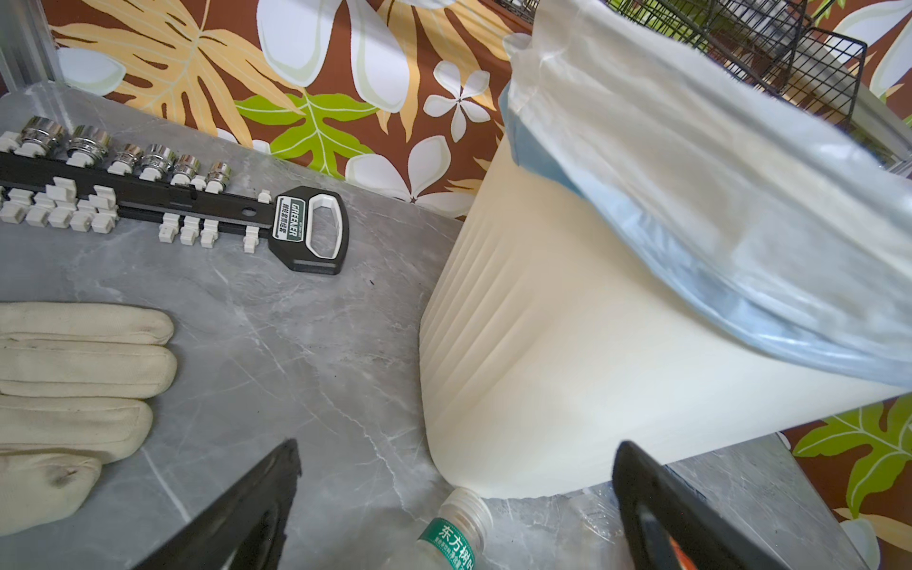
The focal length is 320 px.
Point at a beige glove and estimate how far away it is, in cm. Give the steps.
Location: (83, 357)
Opposite edges: (88, 303), (88, 493)
Size in the image = 493 − 303 = 190 px
True size ≈ 12.7 cm
Distance = focal length × true size ÷ size in the image = 320 × 12.7 ÷ 190 = 21.4 cm
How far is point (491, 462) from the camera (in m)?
0.219
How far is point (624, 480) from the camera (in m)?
0.086
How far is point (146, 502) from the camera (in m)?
0.199
